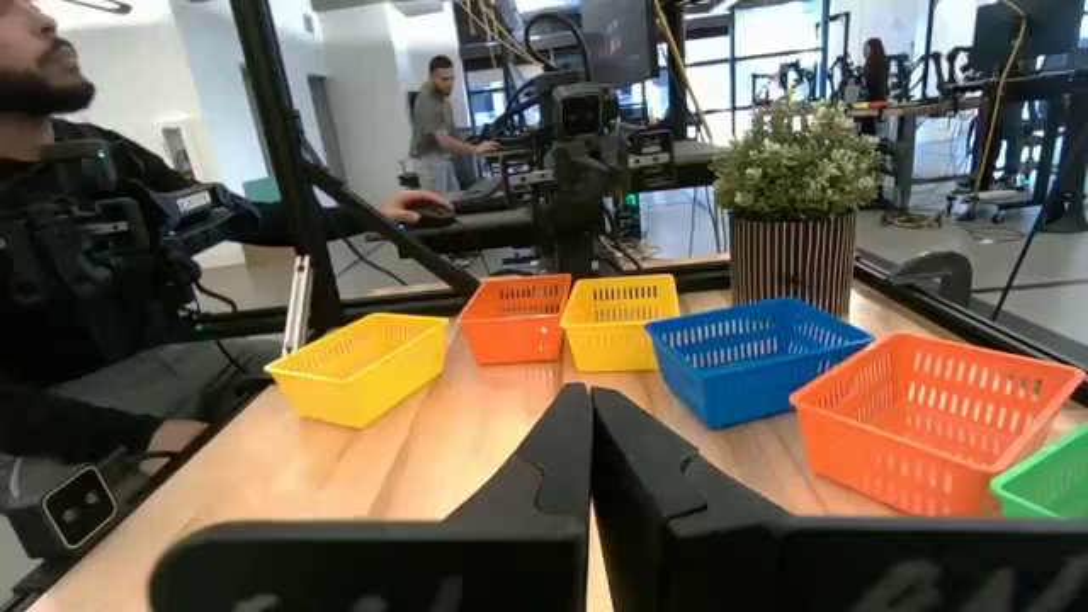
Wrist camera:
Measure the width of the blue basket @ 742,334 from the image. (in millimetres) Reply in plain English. Looks like 163 millimeters.
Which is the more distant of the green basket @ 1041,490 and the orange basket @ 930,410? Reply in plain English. Looks like the orange basket.
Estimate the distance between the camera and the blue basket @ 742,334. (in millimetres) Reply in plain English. Around 533 millimeters.
